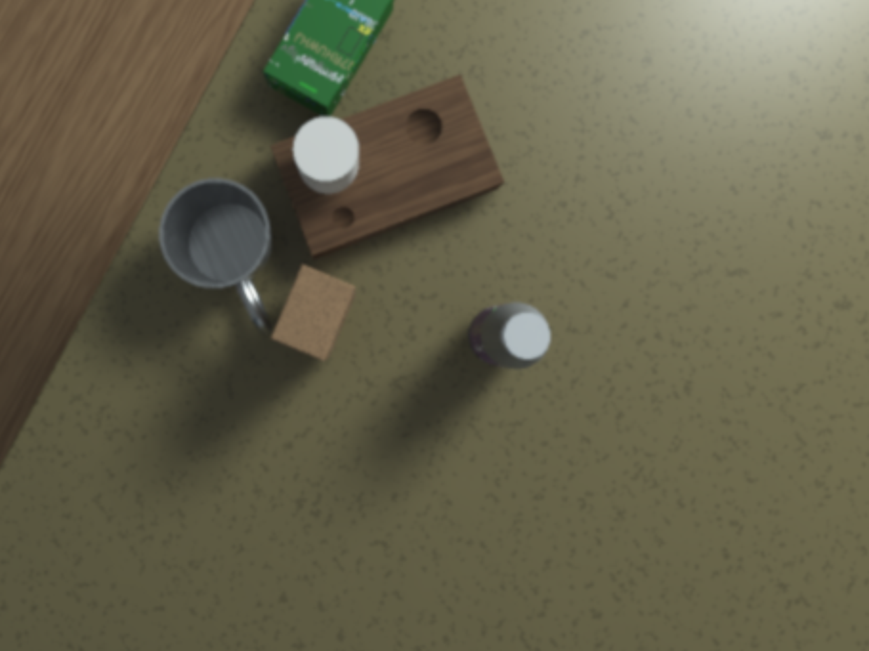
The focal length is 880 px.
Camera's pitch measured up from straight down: 5°
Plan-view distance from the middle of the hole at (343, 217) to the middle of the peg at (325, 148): 4.3 cm
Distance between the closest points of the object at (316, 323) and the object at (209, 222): 0.9 cm
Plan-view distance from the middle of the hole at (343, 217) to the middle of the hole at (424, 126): 9.5 cm
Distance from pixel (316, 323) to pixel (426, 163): 17.0 cm
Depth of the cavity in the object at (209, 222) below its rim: 7.1 cm
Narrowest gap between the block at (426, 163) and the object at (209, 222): 2.2 cm
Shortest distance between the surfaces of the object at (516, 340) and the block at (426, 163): 8.6 cm
